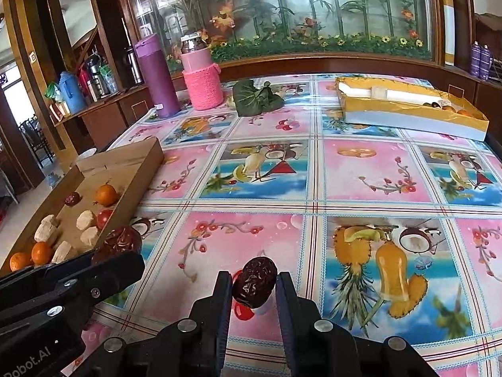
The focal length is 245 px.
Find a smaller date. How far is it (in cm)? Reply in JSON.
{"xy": [254, 281], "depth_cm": 11.4}
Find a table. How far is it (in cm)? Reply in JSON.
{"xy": [374, 187], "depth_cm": 24.5}
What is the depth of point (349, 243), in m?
0.200
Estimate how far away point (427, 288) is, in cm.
15.0
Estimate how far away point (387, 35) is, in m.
0.933
